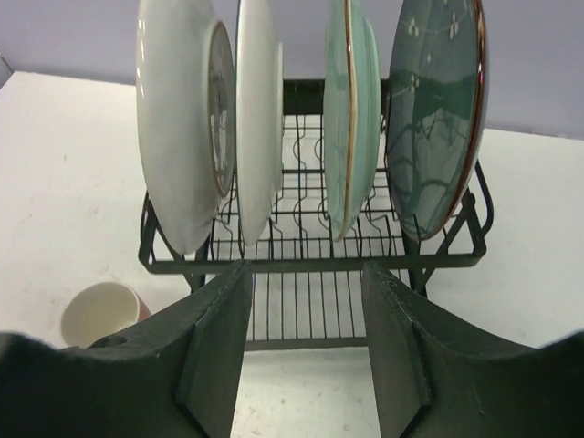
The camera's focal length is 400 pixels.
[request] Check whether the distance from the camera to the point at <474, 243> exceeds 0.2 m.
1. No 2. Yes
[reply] 2. Yes
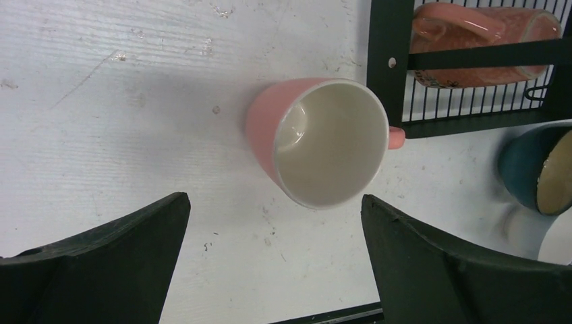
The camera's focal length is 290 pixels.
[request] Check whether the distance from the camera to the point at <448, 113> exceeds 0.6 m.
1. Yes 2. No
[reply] 2. No
